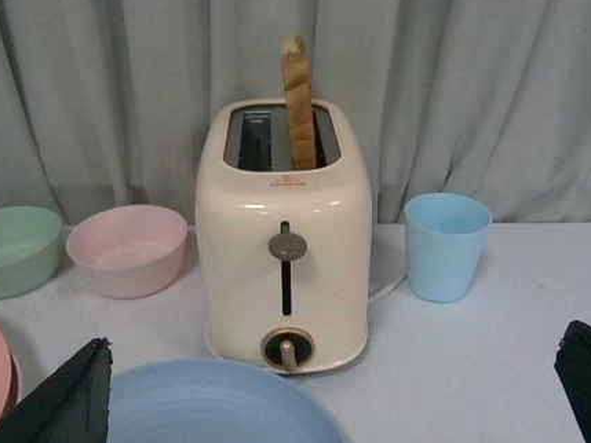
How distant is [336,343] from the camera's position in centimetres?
42.2

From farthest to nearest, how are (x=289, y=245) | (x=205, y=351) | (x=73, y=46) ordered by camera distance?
(x=73, y=46), (x=205, y=351), (x=289, y=245)

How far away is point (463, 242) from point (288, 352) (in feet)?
0.61

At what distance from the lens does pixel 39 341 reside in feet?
1.55

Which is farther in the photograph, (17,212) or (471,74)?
(17,212)

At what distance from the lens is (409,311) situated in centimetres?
51.3

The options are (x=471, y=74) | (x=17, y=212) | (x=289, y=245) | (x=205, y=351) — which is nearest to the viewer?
(x=289, y=245)

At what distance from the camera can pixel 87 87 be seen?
0.52 metres

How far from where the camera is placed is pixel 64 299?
1.711ft

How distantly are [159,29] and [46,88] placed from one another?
13.5 cm

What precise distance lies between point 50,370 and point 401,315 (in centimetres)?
30.8

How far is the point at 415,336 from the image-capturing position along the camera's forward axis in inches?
19.07

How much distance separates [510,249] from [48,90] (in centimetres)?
50.9

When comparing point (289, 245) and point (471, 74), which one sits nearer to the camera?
point (289, 245)

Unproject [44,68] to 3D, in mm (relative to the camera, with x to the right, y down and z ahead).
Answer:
(-246, -151, 523)

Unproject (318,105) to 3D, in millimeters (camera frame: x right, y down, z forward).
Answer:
(22, -110, 520)

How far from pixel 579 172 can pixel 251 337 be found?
41.3 cm

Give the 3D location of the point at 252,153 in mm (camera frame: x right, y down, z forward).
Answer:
(-37, -58, 467)

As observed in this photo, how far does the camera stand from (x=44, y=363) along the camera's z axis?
0.45m

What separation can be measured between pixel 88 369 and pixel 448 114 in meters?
0.52

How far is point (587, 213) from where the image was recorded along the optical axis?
643 millimetres

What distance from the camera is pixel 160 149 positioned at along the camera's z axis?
0.57 metres

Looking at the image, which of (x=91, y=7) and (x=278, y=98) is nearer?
(x=91, y=7)
